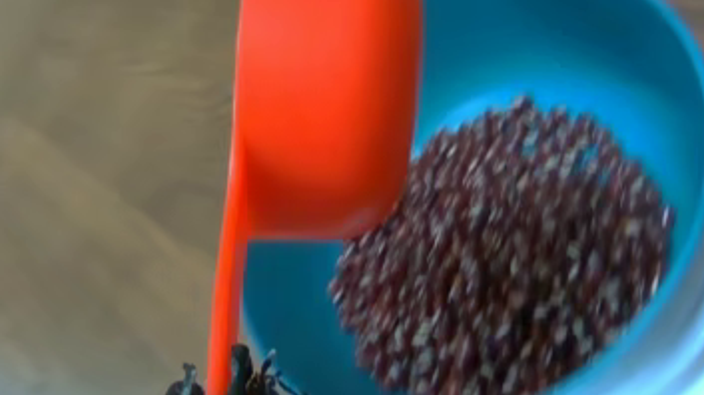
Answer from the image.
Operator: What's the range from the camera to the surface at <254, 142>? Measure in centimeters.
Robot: 10.0 cm
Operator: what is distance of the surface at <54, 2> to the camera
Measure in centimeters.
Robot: 84.4 cm
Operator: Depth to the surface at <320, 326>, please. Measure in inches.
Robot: 10.4 in
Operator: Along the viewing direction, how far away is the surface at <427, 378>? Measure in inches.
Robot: 9.3 in
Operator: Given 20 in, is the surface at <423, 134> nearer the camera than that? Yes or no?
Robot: Yes
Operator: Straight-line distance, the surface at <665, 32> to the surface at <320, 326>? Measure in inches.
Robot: 6.1 in
